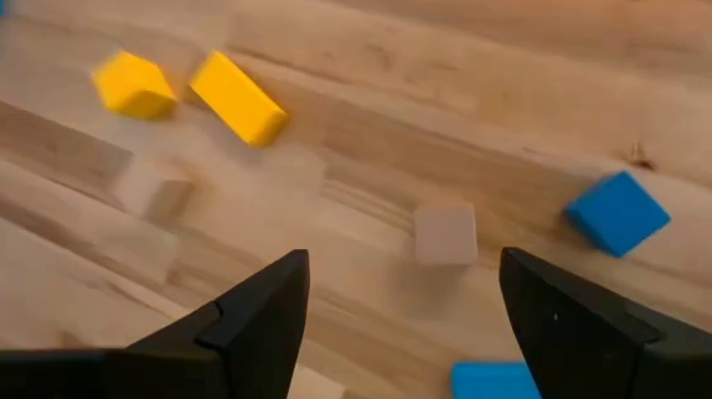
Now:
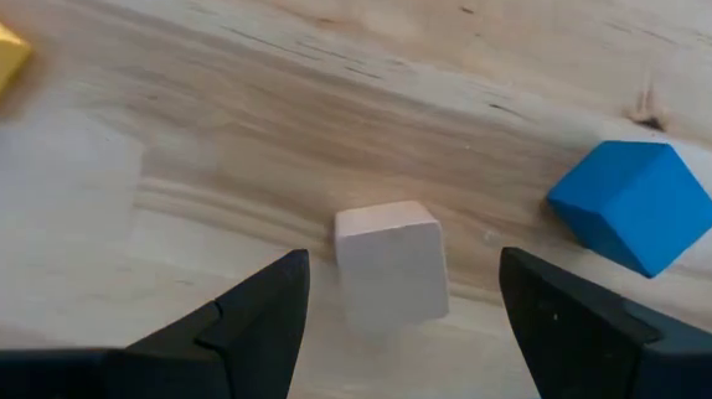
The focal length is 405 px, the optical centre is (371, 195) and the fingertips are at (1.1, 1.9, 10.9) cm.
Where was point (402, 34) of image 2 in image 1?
[469, 108]
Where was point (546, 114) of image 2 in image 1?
[562, 155]
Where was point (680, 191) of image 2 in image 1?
[635, 200]
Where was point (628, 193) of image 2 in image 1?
[603, 204]
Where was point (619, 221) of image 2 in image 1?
[599, 222]
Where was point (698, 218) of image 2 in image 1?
[651, 221]
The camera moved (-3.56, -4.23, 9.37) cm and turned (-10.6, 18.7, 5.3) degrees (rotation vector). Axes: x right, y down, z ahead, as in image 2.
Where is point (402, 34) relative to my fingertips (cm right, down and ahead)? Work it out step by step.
Match in image 1: (469, 108)
Lens distortion: small
With the camera's turn undone = (469, 108) rotated by (10.6, -18.7, -5.3) degrees = (324, 25)
Shift in x = 324 − 402 = -78 px
Pixels from centre = 324 − 371 = -47 px
Depth = (focal length × move right − pixels from centre × move ahead) / shift = (405 × (-3.56) − (-47) × 9.37) / (-78) = (-1441.8 − (-440.39)) / (-78) = -1001.41 / (-78) = 12.8 cm
Right of the camera = (x − centre x) × depth / focal length = (402 − 371) × 12.8 / 405 = 1.0 cm
Down from the camera = (y − centre y) × depth / focal length = (34 − 195) × 12.8 / 405 = -5.1 cm
Offset = (right, down, depth) − fingertips = (1.0, -5.1, 12.8) − (1.1, 1.9, 10.9) = (-0.1, -7.0, 1.9) cm
Between the fingers? no
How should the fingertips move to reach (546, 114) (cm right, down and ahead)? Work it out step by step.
Match in image 1: (562, 155)
Lens distortion: small
With the camera's turn undone = (562, 155) rotated by (10.6, -18.7, -5.3) degrees = (414, 73)
Shift in x = 414 − 546 = -132 px
Pixels from centre = 414 − 371 = 43 px
Depth = (focal length × move right − pixels from centre × move ahead) / shift = (405 × (-3.56) − 43 × 9.37) / (-132) = (-1441.8 − 402.91) / (-132) = -1844.71 / (-132) = 14.0 cm
Right of the camera = (x − centre x) × depth / focal length = (546 − 371) × 14.0 / 405 = 6.0 cm
Down from the camera = (y − centre y) × depth / focal length = (114 − 195) × 14.0 / 405 = -2.8 cm
Offset = (right, down, depth) − fingertips = (6.0, -2.8, 14.0) − (1.1, 1.9, 10.9) = (4.9, -4.7, 3.1) cm
Between the fingers? no
